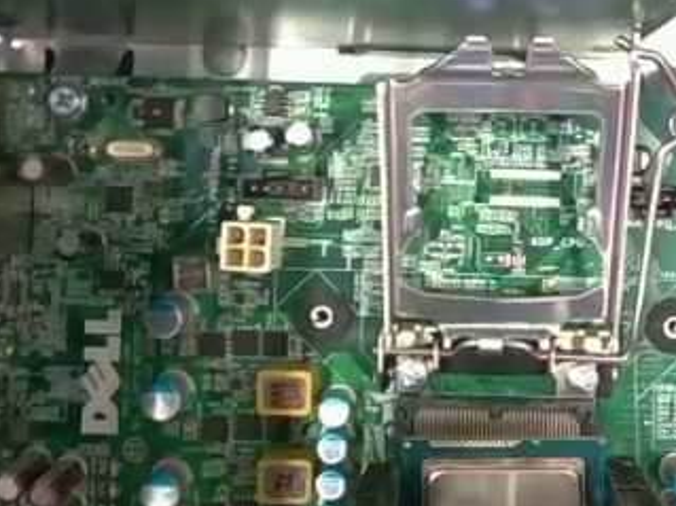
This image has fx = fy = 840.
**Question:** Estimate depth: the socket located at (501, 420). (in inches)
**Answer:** Estimated at 6.3 in.

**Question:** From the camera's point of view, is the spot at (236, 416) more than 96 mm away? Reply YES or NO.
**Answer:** YES

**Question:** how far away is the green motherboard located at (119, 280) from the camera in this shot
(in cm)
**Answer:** Around 18.9 cm.

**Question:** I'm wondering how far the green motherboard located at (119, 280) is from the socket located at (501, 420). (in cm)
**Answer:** Close to 8.6 cm.

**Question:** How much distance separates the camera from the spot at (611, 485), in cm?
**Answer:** 14.6 cm or so.

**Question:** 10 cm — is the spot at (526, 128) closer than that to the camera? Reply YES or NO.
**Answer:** NO

